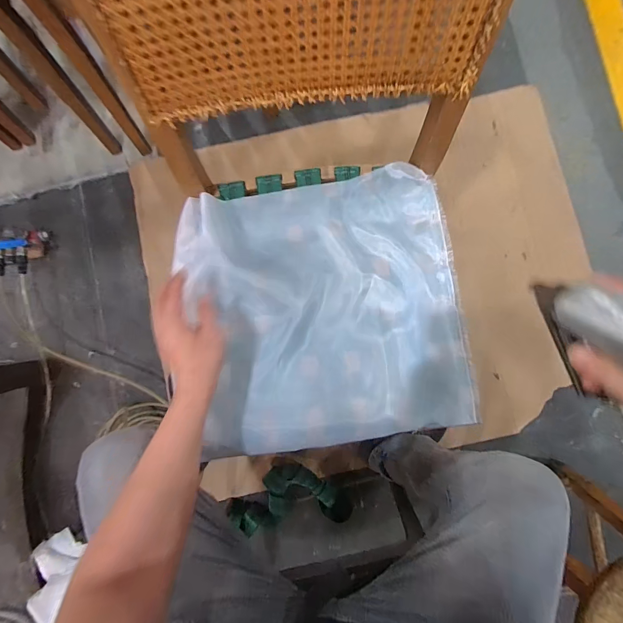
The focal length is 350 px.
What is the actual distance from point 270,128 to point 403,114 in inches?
15.88

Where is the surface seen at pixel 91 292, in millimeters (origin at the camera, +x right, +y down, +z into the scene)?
(-639, -55, 1029)

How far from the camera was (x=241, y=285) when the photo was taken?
1.912ft

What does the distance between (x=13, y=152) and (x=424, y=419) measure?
1304 millimetres

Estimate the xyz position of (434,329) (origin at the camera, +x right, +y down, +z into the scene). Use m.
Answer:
(0.201, 0.029, 0.574)

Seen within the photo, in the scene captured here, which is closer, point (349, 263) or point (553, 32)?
point (349, 263)

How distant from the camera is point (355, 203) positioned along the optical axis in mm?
610

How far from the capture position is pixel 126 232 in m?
1.051

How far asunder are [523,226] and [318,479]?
36.10 inches

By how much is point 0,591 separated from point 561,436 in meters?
1.571

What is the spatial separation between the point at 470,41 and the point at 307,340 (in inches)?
17.20

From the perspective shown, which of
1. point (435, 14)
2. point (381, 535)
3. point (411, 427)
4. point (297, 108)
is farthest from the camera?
point (297, 108)

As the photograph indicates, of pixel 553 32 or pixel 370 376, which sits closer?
pixel 370 376

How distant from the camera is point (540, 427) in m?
1.011

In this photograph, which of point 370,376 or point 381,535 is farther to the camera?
point 381,535

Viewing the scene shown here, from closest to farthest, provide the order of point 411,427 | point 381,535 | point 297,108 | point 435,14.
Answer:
point 435,14
point 411,427
point 381,535
point 297,108

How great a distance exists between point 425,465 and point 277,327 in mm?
388

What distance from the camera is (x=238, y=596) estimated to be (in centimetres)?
44.1

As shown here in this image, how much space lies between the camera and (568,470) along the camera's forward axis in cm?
89.3

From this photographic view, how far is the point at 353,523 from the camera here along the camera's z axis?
3.136 feet

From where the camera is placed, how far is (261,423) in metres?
0.556

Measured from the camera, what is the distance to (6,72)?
3.017ft

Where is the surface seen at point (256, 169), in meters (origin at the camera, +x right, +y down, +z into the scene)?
(-0.170, -0.439, 1.094)
